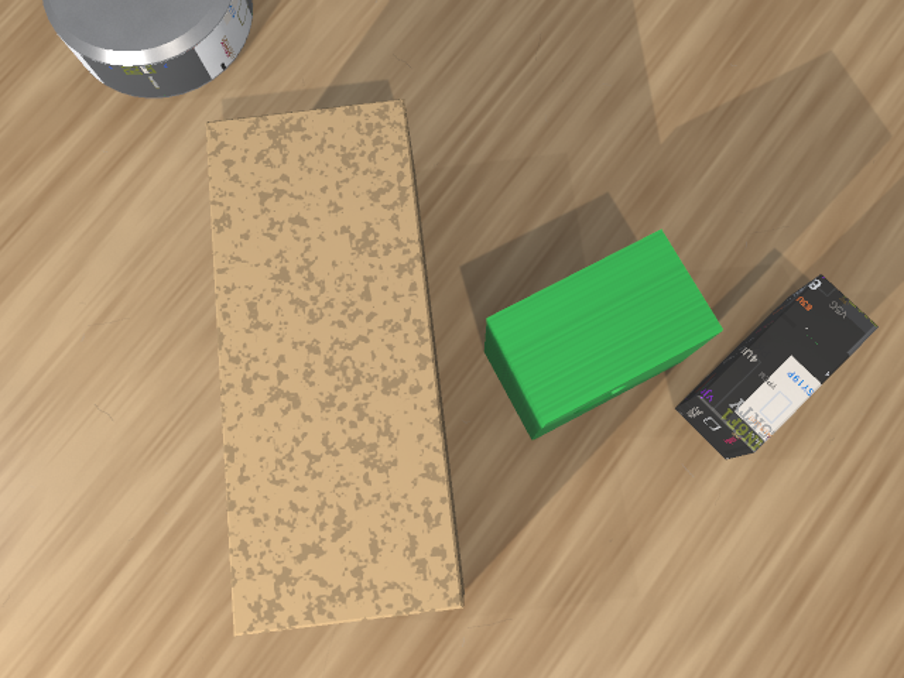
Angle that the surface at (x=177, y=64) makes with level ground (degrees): 89
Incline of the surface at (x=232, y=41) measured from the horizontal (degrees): 90
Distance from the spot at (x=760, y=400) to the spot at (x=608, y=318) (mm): 68
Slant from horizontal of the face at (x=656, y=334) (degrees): 0
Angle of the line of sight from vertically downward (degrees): 13
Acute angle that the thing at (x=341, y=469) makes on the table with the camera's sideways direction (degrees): 83
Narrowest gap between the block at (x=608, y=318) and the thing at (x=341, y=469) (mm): 20
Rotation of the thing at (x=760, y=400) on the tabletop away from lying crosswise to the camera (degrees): 43
